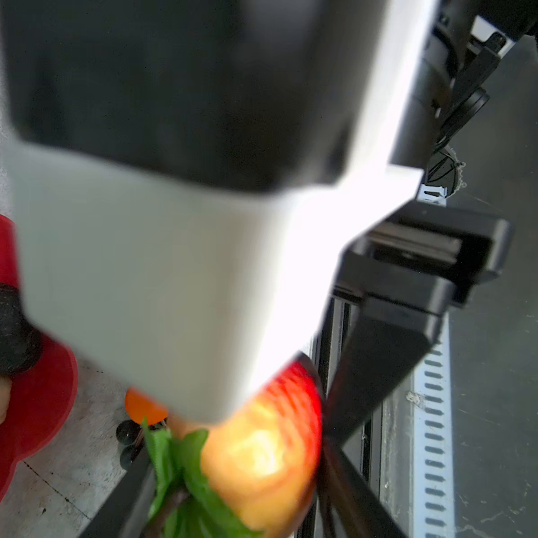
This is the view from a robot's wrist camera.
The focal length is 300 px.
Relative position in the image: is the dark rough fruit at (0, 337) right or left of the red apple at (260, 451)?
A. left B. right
A

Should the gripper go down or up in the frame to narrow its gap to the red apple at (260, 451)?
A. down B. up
B

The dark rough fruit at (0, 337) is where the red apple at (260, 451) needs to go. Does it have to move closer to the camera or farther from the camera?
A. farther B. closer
A

